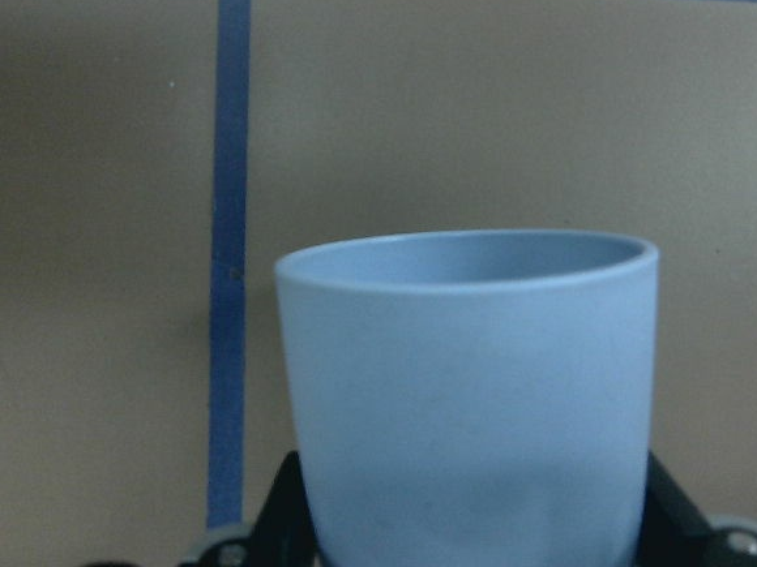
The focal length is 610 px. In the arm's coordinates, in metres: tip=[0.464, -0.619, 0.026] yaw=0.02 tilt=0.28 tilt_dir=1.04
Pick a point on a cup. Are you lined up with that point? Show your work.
Cup: pixel (471, 365)
Where the gripper would land: (465, 474)
Error right in the picture ≈ -0.005 m
Error up in the picture ≈ 0.030 m
Picture right, in the arm's axes = (cos(yaw), sin(yaw)) = (cos(0.02), sin(0.02)) = (1.000, 0.020)
Picture up, in the arm's axes = (-sin(yaw), cos(yaw)) = (-0.020, 1.000)
Move = error right × picture right + error up × picture up = -0.005 × (1.000, 0.020) + 0.030 × (-0.020, 1.000) = (-0.006, 0.030) m
New position = tip + move = (0.464, -0.619) + (-0.006, 0.030) = (0.458, -0.589) m
Length of the move = √((-0.006)² + 0.030²) = 0.031 m
Lined up (within 0.02 m)? 0.031 ≥ 0.02, so no
